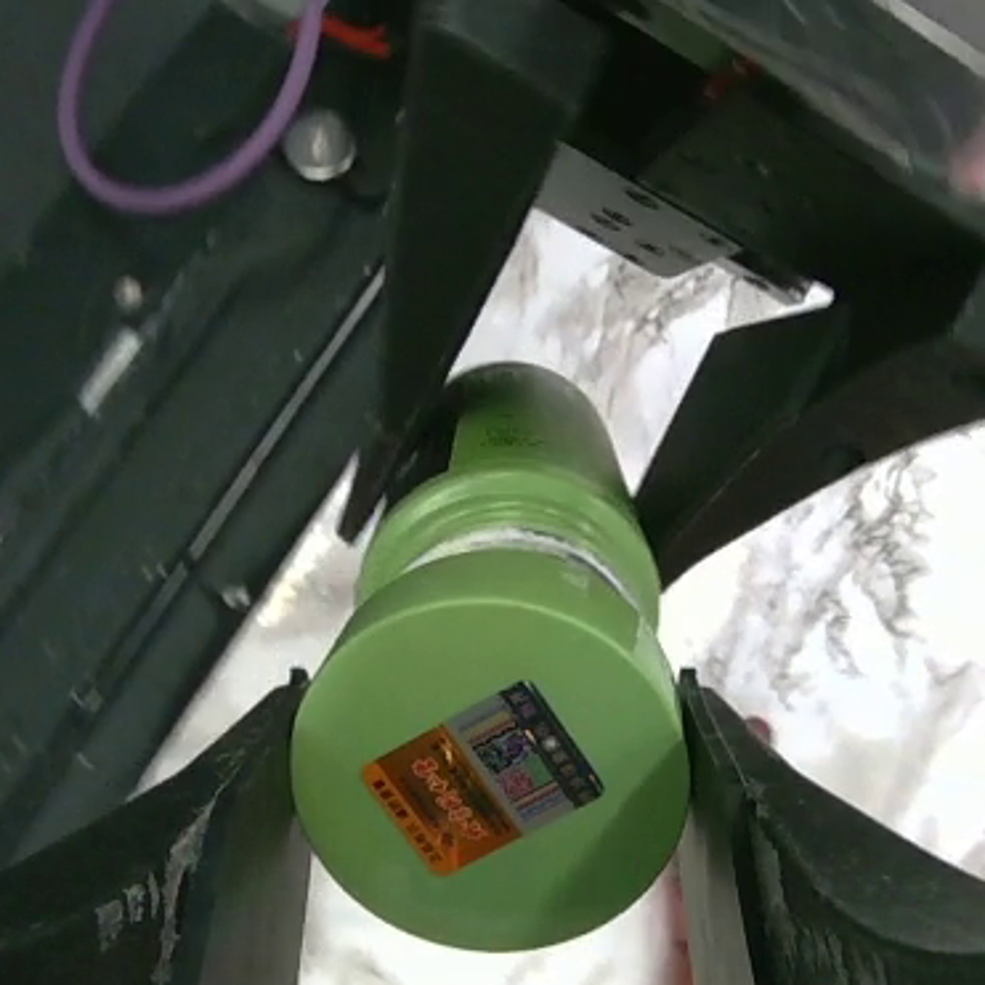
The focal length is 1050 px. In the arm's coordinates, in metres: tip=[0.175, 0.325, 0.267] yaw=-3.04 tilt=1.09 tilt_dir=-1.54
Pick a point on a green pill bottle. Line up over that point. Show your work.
Green pill bottle: at (489, 752)
Where the gripper would land: (498, 716)
Offset right in the image ~ -0.003 m
Offset up in the image ~ -0.007 m
Image right, in the arm's axes = (cos(yaw), sin(yaw)) = (cos(-3.04), sin(-3.04)) = (-0.995, -0.101)
Image up, in the arm's axes = (-sin(yaw), cos(yaw)) = (0.101, -0.995)
Move = offset right * image right + offset up * image up = -0.003 * (-0.995, -0.101) + (-0.007) * (0.101, -0.995) = (0.002, 0.007) m
New position = tip + move = (0.175, 0.325) + (0.002, 0.007) = (0.177, 0.332) m
Length of the move = sqrt(0.002**2 + 0.007**2) = 0.007 m
Lined up already (within 0.02 m)? 0.007 < 0.02, so yes
